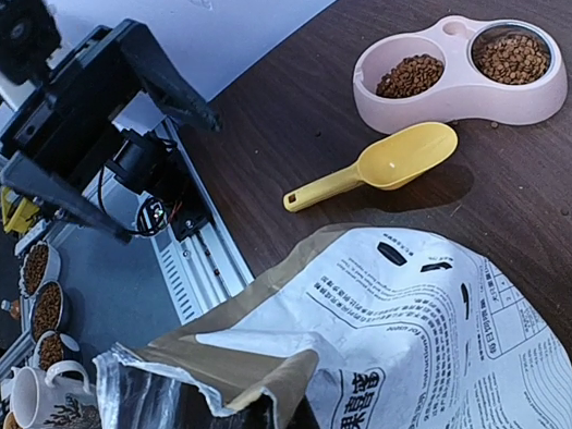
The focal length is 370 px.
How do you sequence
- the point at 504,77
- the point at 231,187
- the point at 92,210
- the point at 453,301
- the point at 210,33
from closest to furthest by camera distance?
1. the point at 453,301
2. the point at 92,210
3. the point at 504,77
4. the point at 231,187
5. the point at 210,33

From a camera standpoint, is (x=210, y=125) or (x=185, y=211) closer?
(x=210, y=125)

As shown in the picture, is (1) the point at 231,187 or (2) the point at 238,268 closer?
(2) the point at 238,268

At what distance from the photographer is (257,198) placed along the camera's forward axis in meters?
0.533

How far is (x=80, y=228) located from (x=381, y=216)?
2.090 ft

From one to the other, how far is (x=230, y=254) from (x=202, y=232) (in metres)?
0.070

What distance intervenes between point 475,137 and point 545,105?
10.3cm

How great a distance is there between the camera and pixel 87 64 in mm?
179

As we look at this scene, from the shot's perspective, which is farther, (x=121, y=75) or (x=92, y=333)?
(x=92, y=333)

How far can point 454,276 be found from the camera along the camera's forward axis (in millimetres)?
162

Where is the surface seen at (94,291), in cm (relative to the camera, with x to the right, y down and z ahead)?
(-35.5, 14.5, 61.5)

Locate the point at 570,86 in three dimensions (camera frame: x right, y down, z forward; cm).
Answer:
(38.4, -16.7, 37.4)

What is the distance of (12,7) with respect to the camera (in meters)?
0.109

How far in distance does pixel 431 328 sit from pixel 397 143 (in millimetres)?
321

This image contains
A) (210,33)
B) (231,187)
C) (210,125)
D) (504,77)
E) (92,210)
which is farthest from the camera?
(210,33)

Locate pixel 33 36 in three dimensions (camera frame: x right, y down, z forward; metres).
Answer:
(-0.119, -0.084, 0.132)

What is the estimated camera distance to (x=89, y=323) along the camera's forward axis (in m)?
0.582

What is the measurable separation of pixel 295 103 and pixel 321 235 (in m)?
0.436

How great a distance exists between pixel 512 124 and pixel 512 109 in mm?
24

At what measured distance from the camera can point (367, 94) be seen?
0.459 meters

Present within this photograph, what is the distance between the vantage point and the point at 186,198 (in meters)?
0.594

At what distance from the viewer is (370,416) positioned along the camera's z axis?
104mm

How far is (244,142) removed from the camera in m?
0.599
